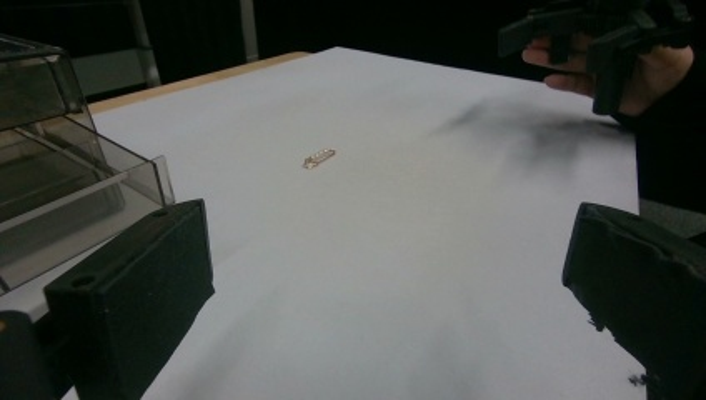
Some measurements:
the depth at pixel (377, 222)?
Depth: 9.8 in.
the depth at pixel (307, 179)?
Depth: 11.5 in.
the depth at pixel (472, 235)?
Depth: 9.5 in.
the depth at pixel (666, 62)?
Depth: 12.6 in.
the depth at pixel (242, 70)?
Depth: 24.4 in.
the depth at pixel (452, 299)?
Depth: 7.7 in.
